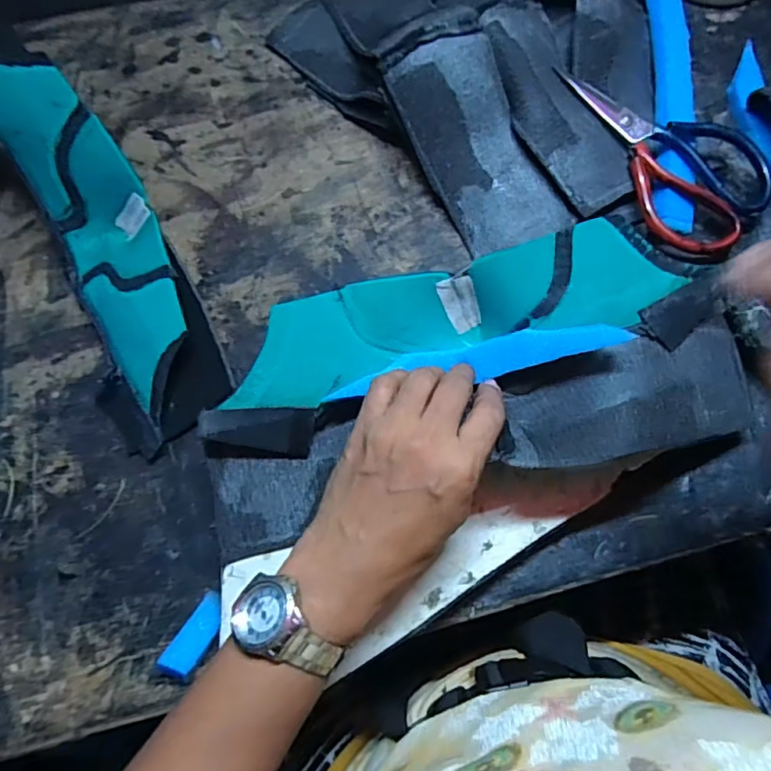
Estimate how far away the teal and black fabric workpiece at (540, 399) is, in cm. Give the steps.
Edges: (204, 447), (724, 321)
True size ≈ 32.9 cm
Size in the image = sqrt((724 - 204)^2 + (447 - 321)^2) = 535 px
Focal length ≈ 550 px
Depth = focal length * true size / size in the image = 550 * 32.9 / 535 = 33.8 cm
